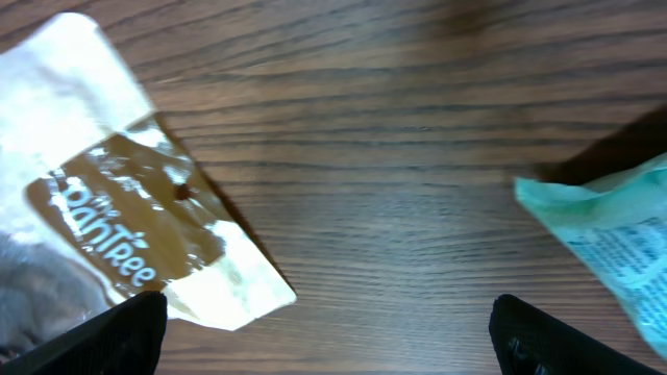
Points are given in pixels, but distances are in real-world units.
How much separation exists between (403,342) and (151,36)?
17.7 centimetres

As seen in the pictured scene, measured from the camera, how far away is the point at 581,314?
140 millimetres

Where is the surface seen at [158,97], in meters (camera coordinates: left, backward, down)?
(0.068, -0.134, -0.035)

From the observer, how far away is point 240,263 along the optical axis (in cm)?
16.8

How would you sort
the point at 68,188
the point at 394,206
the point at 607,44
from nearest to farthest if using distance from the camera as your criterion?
the point at 607,44 < the point at 394,206 < the point at 68,188

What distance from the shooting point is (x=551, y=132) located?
4.25 inches

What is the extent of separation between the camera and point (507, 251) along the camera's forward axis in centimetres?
13.3

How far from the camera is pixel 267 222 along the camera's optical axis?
0.15 meters

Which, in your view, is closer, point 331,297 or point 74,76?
point 74,76

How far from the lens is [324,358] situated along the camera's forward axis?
0.20 metres

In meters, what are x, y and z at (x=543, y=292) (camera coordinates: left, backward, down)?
(-0.088, -0.139, 0.044)

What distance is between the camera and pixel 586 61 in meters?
0.10

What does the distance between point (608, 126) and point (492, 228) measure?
0.05 metres

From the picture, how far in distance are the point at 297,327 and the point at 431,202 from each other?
108 millimetres

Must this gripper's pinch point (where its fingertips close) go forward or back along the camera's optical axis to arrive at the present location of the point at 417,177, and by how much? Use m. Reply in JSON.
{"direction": "forward", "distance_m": 0.032}

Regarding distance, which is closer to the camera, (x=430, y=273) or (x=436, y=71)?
(x=436, y=71)

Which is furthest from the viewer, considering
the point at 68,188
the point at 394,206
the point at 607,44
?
the point at 68,188

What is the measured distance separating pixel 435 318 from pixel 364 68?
11.9 cm

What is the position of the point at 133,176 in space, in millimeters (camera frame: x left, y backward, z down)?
(88, -150, -4)

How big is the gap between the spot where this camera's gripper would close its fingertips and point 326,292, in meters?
0.07

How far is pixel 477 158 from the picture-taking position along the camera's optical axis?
118 millimetres

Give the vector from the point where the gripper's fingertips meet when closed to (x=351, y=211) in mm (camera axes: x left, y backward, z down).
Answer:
(-9, -46, -24)

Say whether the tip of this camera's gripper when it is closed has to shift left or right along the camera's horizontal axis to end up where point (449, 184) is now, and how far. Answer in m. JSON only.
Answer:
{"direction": "right", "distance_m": 0.044}

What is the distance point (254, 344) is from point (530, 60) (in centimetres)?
19.9

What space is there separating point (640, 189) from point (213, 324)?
0.20 metres

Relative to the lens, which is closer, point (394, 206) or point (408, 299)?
point (394, 206)

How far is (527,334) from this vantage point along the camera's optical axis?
7.7 centimetres
